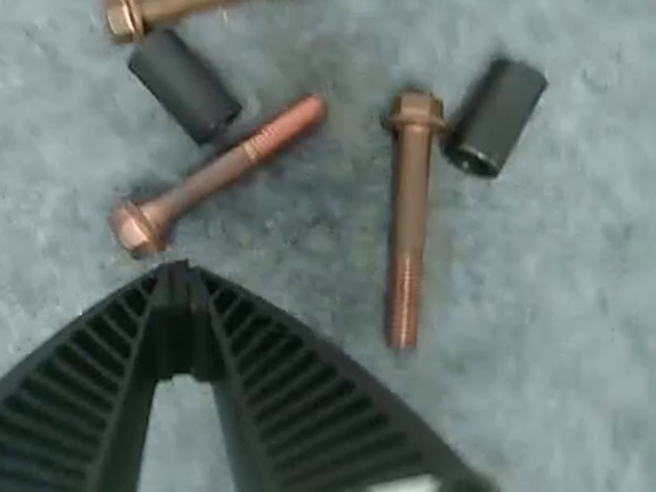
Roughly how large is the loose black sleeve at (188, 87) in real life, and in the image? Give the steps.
True size ≈ 3.6 cm
Edge pixels: (144, 38), (226, 129)
Size in pixels = √((226 - 144)² + (129 - 38)²) = 122 px
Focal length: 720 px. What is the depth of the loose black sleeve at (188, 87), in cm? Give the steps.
Depth = focal length · true size / size in pixels = 720 · 3.6 / 122 = 21.2 cm
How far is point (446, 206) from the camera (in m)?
0.224
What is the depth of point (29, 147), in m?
0.225
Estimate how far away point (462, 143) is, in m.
0.213
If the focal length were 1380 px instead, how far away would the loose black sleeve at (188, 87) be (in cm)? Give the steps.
Depth = focal length · true size / size in pixels = 1380 · 3.6 / 122 = 40.7 cm
